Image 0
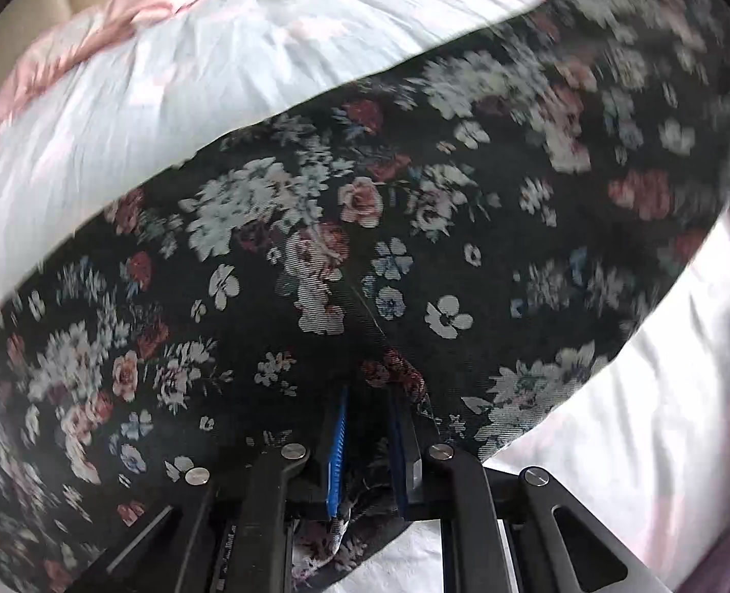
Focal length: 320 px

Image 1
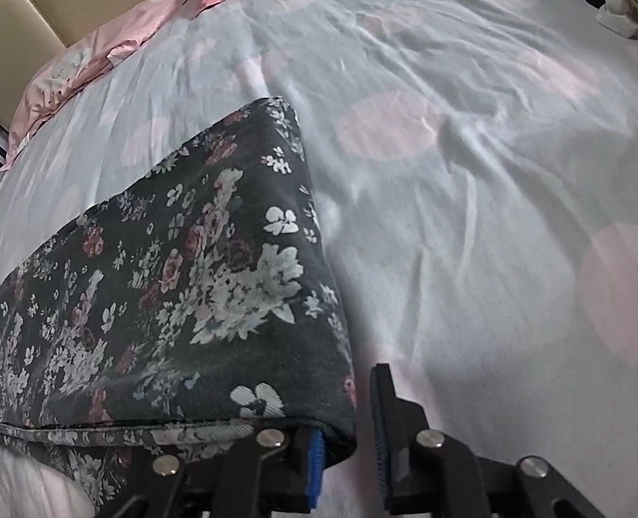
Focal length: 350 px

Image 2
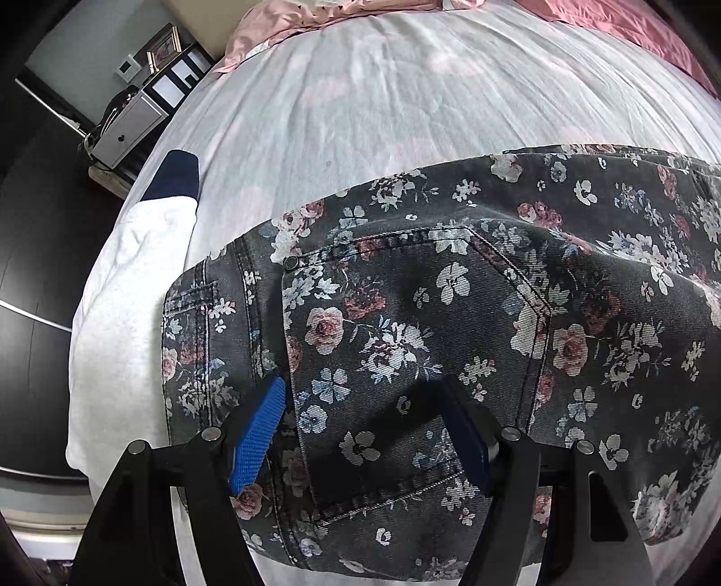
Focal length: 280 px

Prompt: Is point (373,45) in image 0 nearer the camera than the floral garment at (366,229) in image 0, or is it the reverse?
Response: floral garment at (366,229) in image 0

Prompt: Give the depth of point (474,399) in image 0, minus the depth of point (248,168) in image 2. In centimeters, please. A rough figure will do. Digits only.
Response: -13

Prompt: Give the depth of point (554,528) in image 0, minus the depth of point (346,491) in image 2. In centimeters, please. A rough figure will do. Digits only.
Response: -6

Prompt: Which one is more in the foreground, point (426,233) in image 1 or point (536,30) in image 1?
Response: point (426,233) in image 1

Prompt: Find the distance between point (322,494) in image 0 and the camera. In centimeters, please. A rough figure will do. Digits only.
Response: 6

